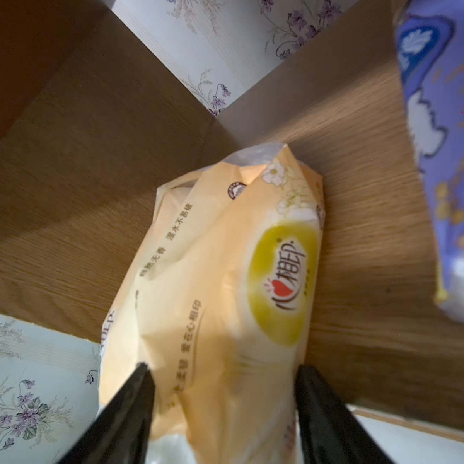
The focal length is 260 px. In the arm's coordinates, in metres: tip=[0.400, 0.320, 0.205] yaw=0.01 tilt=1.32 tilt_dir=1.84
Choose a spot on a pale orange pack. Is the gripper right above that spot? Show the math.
Pale orange pack: pixel (220, 261)
Going straight down, the gripper lands at: (219, 379)
Gap right in the image ≈ 0.019 m
Gap up in the image ≈ 0.030 m
Image right, in the arm's axes = (cos(yaw), sin(yaw)) = (cos(0.01), sin(0.01)) = (1.000, 0.010)
Image up, in the arm's axes = (-sin(yaw), cos(yaw)) = (-0.010, 1.000)
Move = gap right × image right + gap up × image up = 0.019 × (1.000, 0.010) + 0.030 × (-0.010, 1.000) = (0.019, 0.030) m
New position = tip + move = (0.400, 0.320) + (0.019, 0.030) = (0.419, 0.350) m
Distance to move = √(0.019² + 0.030²) = 0.036 m
Lined up (within 0.02 m)? 0.036 ≥ 0.02, so no
